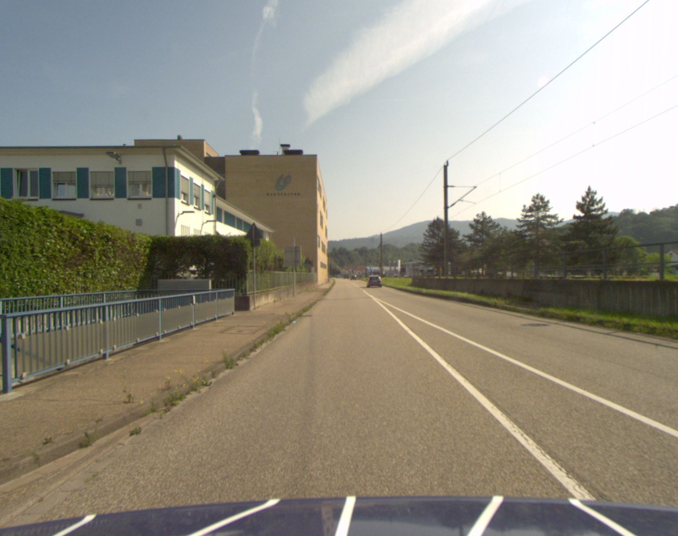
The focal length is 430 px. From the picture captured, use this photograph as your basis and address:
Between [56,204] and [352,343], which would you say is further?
[56,204]

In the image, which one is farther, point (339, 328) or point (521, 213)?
point (521, 213)

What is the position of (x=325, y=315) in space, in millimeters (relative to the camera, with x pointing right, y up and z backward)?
(-539, -2064, -18840)

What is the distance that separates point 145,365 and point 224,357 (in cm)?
145

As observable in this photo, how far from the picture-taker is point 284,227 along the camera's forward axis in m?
61.5

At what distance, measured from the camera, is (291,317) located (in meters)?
17.1

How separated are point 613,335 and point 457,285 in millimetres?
18561

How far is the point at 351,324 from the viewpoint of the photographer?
14.8m

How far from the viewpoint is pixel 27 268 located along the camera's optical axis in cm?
1133

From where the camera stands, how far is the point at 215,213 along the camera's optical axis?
30344 mm

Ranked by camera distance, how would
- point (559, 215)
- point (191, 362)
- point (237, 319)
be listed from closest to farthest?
point (191, 362) → point (237, 319) → point (559, 215)

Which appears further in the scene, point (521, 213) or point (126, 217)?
point (521, 213)

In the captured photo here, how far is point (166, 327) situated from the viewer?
1051cm

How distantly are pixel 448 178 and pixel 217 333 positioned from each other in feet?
87.6

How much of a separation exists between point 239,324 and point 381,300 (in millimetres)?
13767

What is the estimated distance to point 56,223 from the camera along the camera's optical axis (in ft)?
39.9

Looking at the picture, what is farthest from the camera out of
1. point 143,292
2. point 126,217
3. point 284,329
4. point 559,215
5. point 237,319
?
point 559,215

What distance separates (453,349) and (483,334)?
2246 millimetres

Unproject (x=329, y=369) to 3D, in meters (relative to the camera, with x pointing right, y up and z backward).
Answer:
(-0.16, -1.86, -7.88)

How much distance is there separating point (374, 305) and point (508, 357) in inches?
580

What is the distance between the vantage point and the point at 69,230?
1277cm

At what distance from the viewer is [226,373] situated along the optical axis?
7641mm

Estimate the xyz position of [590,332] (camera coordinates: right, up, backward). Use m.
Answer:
(6.53, -1.69, -10.98)
